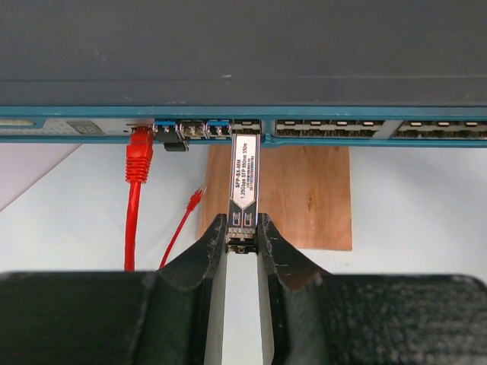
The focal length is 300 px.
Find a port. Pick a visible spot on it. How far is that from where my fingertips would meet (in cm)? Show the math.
Where the fingertips would meet: pixel (242, 220), depth ~ 14.9 cm
Port: pixel (310, 128), depth ~ 16.9 cm
Ahead = object depth - fingertip depth = 16.9 - 14.9 = 2.0 cm
Right of the fingertips ~ 3.8 cm
Down from the fingertips ~ -4.9 cm
Distance = sqrt(ahead**2 + right**2 + down**2) = sqrt(2.0**2 + 3.8**2 + (-4.9)**2) = 6.5 cm
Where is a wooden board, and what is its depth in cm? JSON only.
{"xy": [305, 180], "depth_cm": 44.0}
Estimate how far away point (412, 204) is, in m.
0.428
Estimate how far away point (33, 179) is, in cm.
49.5
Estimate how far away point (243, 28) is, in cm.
16.5
